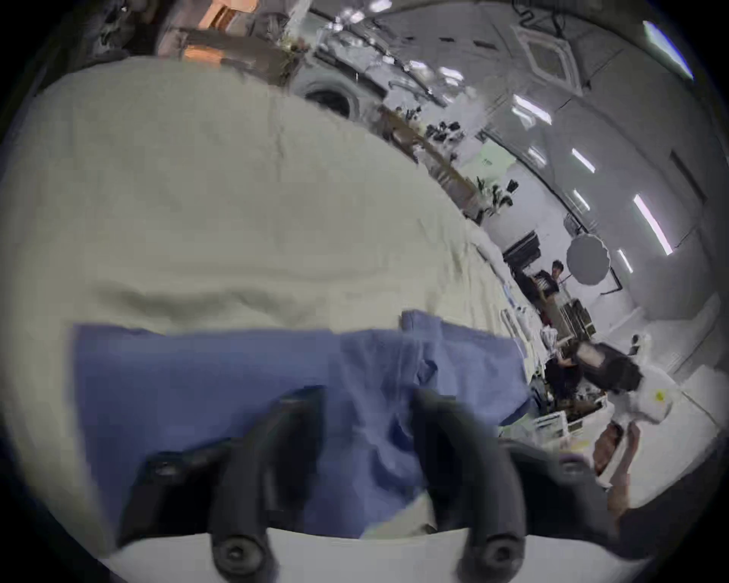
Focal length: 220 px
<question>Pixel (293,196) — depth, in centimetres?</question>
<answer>22 cm</answer>
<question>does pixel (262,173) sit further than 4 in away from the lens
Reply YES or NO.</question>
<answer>YES</answer>
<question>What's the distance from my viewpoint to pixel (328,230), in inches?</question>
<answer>9 in</answer>
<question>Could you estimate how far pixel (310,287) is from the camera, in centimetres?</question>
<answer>18 cm</answer>
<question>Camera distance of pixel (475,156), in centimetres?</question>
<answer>433 cm</answer>
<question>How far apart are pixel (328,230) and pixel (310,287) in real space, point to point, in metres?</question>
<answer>0.09 m</answer>
